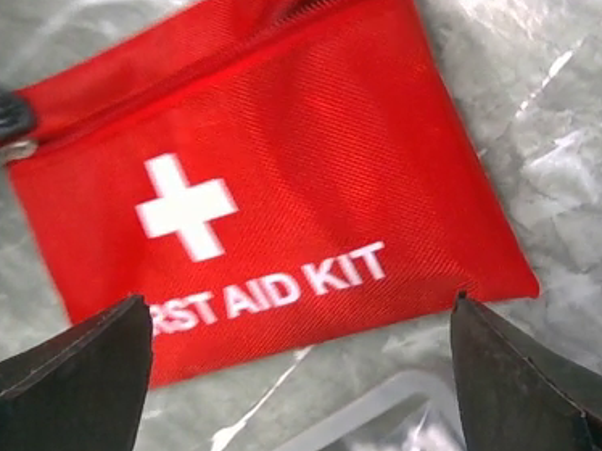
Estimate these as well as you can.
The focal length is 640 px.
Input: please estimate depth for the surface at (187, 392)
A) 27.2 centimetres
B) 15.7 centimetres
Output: A
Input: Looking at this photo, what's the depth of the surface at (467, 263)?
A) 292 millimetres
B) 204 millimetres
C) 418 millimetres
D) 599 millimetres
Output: B
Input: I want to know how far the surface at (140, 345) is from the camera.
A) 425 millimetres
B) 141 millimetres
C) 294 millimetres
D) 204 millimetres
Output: B
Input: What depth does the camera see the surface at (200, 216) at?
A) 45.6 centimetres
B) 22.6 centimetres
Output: B
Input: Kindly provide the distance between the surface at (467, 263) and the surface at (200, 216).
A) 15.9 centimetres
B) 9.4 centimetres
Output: B
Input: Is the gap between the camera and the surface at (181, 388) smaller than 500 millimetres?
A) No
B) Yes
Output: B
